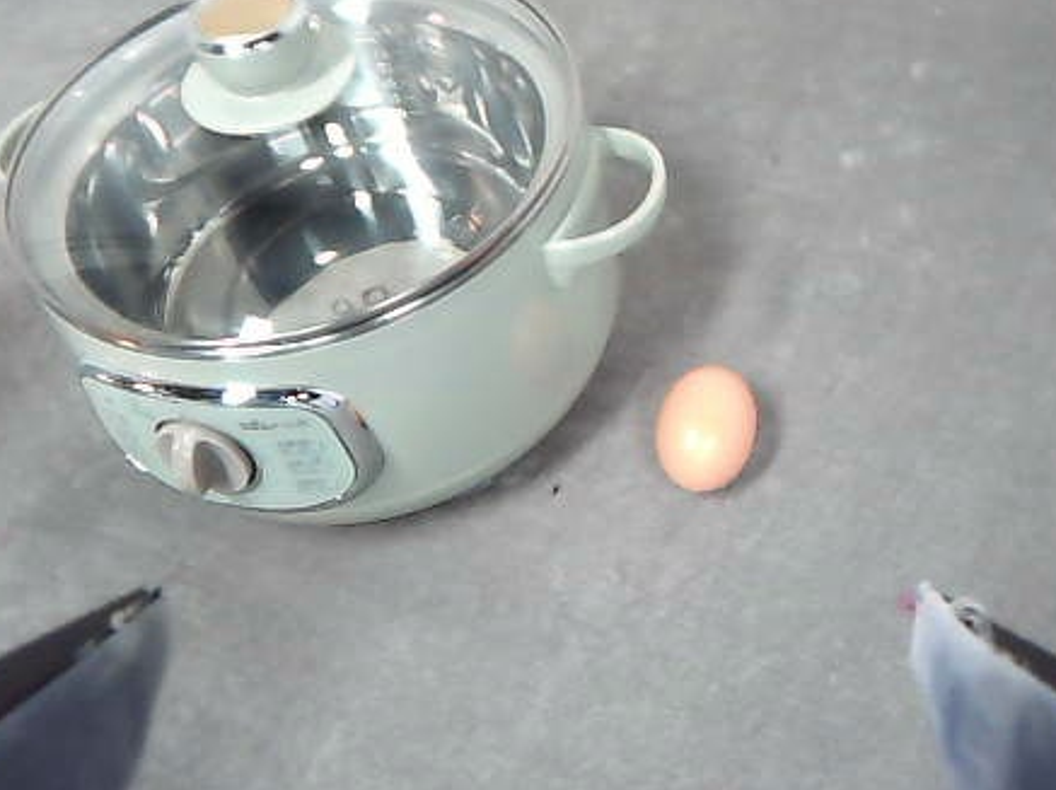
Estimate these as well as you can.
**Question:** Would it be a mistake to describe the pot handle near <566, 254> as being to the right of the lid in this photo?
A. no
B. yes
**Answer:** A.

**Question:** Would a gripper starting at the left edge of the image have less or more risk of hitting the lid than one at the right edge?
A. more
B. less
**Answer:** A.

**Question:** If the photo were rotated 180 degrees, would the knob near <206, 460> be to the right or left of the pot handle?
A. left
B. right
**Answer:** B.

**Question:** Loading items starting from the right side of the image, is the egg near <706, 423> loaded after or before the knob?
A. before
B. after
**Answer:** A.

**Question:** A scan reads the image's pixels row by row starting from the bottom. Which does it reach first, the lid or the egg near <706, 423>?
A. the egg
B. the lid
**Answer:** A.

